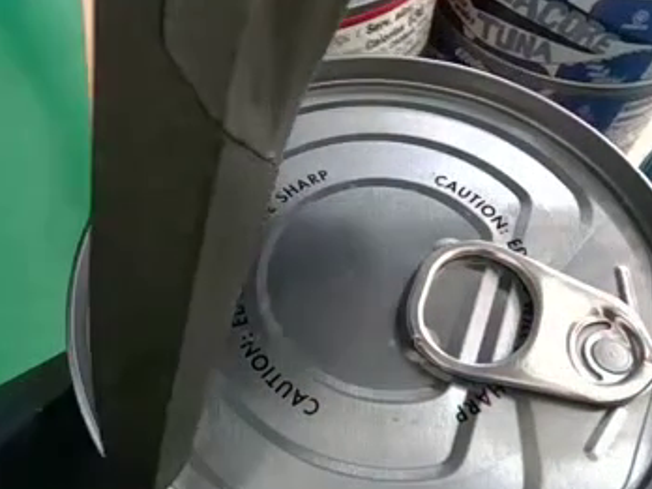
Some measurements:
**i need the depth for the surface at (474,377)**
8.0 centimetres.

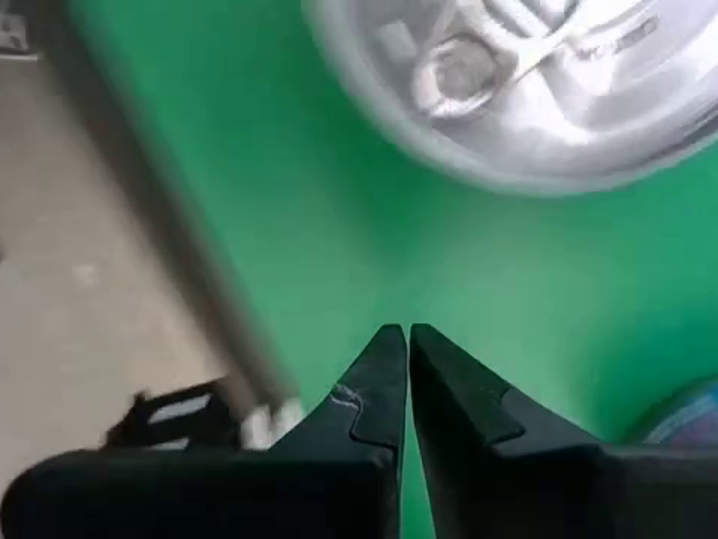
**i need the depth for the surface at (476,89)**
11.8 centimetres.

